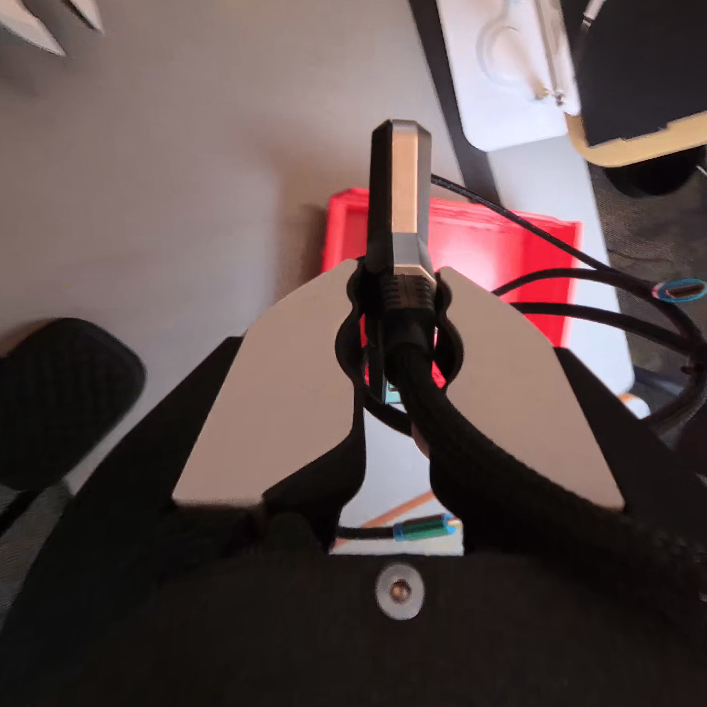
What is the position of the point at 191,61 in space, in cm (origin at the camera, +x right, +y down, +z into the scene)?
(-17.7, -32.6, 44.9)

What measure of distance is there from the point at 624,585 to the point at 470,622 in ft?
0.07

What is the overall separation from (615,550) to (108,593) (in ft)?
0.21

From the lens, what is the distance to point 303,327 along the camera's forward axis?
0.326 feet

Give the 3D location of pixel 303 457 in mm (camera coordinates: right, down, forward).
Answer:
(-7, 16, 73)

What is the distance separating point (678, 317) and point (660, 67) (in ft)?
0.98

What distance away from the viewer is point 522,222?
1.399ft

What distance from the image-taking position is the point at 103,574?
6.2cm

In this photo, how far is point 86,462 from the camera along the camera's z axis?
1.763ft

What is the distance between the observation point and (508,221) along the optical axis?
1.598 ft

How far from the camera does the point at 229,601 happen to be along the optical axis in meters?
0.06

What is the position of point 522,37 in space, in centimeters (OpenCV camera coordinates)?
(22.3, -41.8, 47.9)

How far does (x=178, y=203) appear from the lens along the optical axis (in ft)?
1.59

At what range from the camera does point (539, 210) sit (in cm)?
55.2

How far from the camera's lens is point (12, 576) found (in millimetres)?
1315

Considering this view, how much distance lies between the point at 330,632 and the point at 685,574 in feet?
0.15
